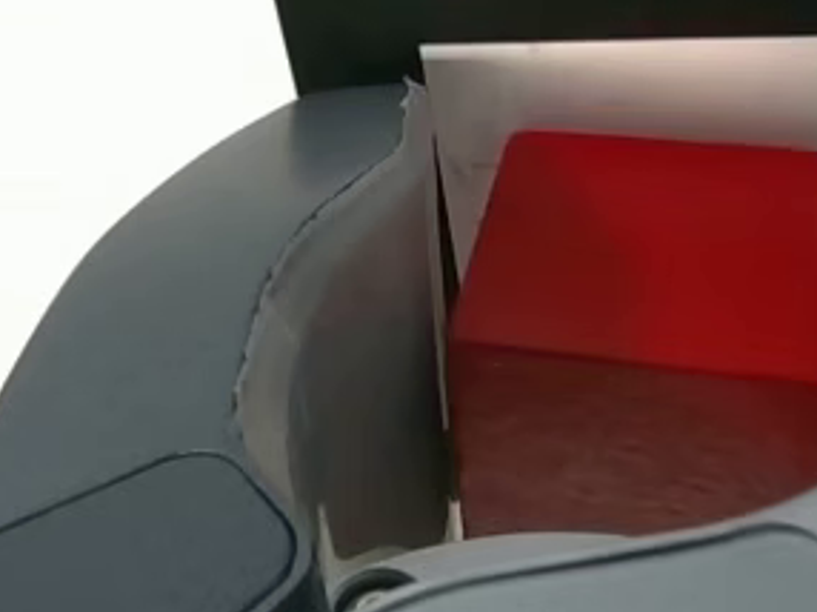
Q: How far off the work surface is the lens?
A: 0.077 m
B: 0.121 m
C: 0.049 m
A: B
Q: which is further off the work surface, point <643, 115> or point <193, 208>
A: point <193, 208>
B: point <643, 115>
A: A
